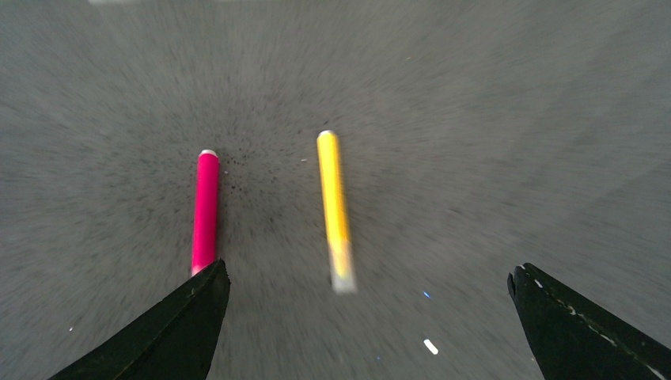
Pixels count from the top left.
the surface at (280, 165) distance from viewpoint:
11.7 inches
the surface at (19, 70) range from camera:
13.3 inches
the pink pen at (206, 210) z-depth:
10.5 inches
